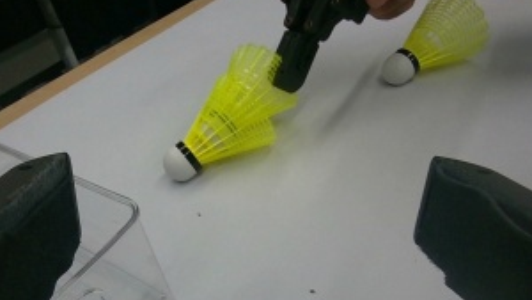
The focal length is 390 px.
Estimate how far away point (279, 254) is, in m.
0.227
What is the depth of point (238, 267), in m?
0.226
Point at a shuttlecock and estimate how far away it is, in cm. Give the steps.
Location: (231, 130)
Edge pixels: (206, 103), (268, 145)
Size in pixels = sqrt((268 - 206)^2 + (145 - 103)^2) = 75 px
Real size ≈ 5.8 cm
Distance = focal length * real size / size in pixels = 390 * 5.8 / 75 = 30.2 cm
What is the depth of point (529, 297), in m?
0.065
